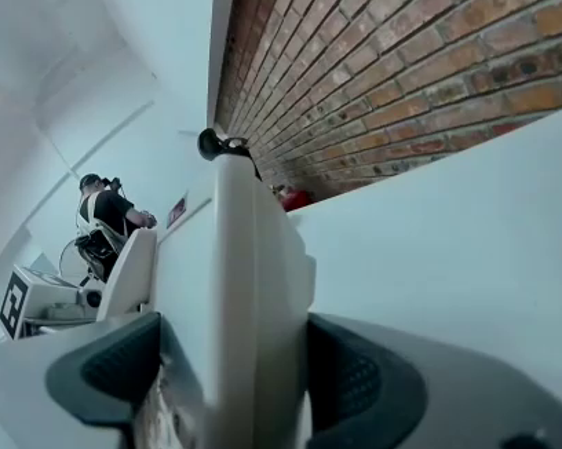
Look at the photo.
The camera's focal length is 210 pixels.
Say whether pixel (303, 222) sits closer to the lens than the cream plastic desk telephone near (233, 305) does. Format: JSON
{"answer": false}
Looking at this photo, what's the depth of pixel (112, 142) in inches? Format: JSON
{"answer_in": 64.4}
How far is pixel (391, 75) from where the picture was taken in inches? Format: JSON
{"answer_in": 17.8}
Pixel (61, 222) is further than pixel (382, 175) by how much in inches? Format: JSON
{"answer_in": 29.9}
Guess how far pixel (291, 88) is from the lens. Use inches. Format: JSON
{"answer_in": 30.6}
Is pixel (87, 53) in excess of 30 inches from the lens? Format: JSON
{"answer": true}
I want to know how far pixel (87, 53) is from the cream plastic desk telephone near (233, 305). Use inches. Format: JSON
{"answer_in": 123.2}
